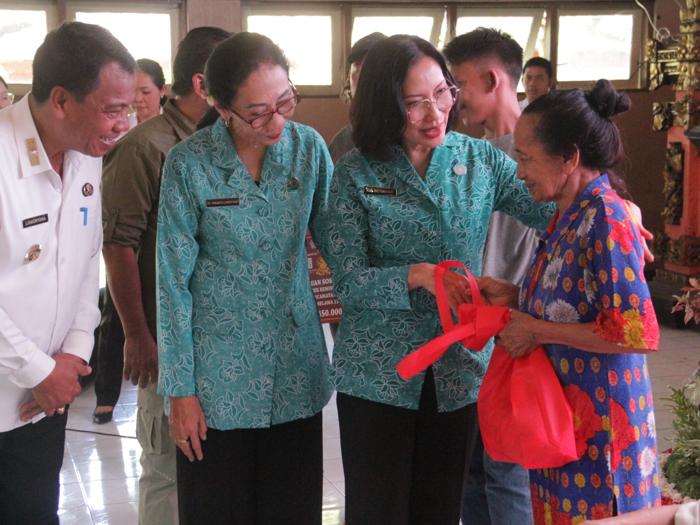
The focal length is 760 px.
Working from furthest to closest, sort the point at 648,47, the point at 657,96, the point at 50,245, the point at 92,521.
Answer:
1. the point at 657,96
2. the point at 648,47
3. the point at 92,521
4. the point at 50,245

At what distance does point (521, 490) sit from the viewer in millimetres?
2368

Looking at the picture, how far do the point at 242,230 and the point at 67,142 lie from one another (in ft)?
1.57

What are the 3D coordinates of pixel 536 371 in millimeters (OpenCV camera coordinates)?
(407, 238, 1658)

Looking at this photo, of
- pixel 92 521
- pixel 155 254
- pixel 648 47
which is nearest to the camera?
pixel 155 254

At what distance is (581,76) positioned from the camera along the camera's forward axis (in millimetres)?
7819

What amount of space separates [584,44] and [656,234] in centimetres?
213

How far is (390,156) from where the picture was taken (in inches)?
73.3

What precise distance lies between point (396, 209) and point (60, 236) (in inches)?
33.3

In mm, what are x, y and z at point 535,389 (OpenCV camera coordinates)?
(401, 273, 1643)

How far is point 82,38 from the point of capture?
182cm

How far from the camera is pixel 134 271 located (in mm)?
2415

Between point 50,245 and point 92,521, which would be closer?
point 50,245

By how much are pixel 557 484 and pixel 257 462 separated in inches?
31.1

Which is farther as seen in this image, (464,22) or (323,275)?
(464,22)

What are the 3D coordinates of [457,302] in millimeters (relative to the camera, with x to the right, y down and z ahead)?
(251, 92, 1774)

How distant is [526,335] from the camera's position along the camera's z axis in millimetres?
1671

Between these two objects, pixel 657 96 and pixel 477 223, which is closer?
pixel 477 223

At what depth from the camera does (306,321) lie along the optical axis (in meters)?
2.00

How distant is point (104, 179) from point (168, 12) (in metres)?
4.78

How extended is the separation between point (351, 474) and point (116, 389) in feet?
9.41

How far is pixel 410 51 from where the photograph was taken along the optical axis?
1.81m

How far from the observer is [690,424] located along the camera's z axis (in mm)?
3198
